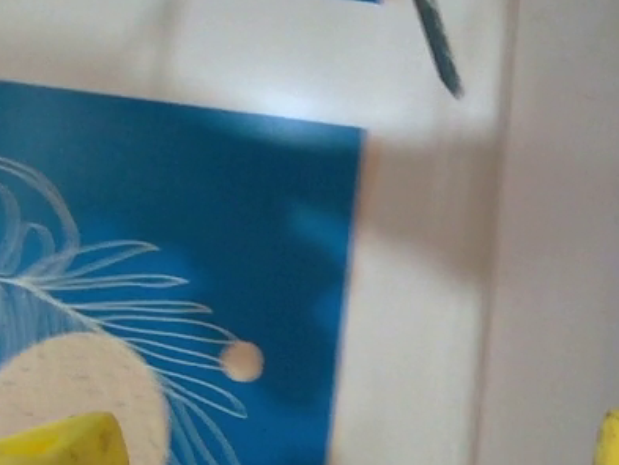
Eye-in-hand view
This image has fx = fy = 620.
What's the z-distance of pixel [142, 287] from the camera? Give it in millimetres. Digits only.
571
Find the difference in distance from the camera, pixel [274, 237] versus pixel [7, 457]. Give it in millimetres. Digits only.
492
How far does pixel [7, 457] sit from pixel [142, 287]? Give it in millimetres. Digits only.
501
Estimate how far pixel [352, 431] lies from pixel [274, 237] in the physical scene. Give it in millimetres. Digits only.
189
